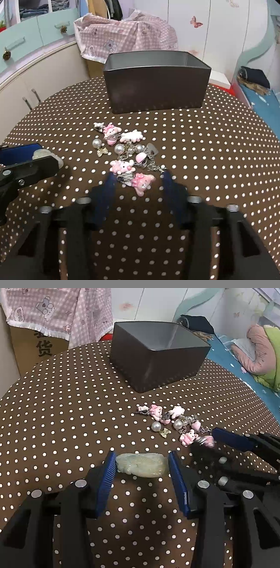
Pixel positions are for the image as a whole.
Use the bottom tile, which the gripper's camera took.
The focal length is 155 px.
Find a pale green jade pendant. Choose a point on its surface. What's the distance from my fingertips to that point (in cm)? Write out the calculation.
Where the fingertips would meet: pixel (143, 456), depth ≈ 13.1 cm
Pale green jade pendant: pixel (140, 468), depth ≈ 11.5 cm
Forward = object depth - fingertip depth = 11.5 - 13.1 = -1.6 cm
Right of the fingertips ≈ -0.2 cm
Down from the fingertips ≈ 0.6 cm
Distance = √(forward² + right² + down²) = √((-1.6)² + (-0.2)² + 0.6²) = 1.7 cm
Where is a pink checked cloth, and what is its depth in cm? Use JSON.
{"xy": [56, 306], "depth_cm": 46.1}
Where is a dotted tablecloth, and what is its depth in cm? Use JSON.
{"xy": [56, 428], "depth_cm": 14.9}
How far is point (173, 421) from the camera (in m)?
0.195
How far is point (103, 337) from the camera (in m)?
1.055
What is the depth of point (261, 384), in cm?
112.0
